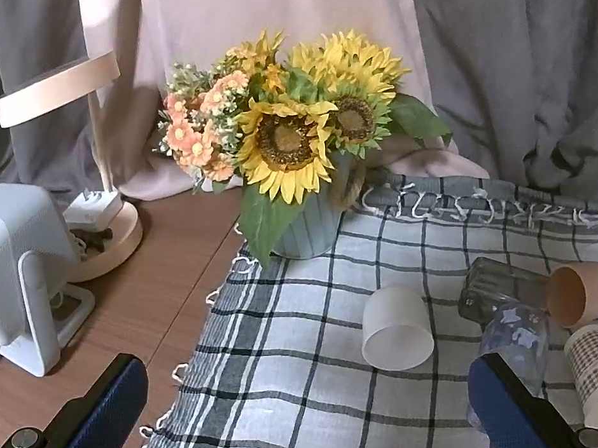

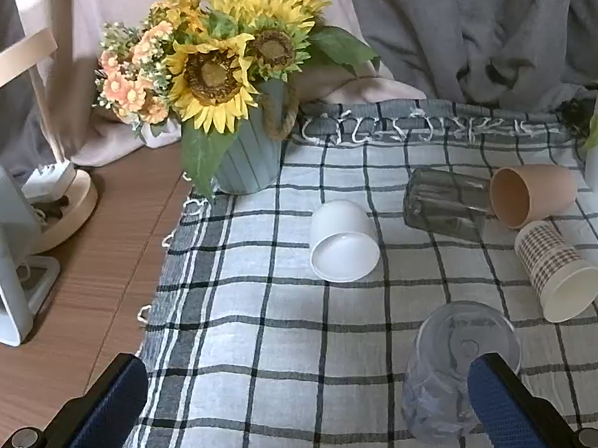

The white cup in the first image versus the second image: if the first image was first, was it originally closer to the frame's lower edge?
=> yes
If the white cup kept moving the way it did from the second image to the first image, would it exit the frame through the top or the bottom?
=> the bottom
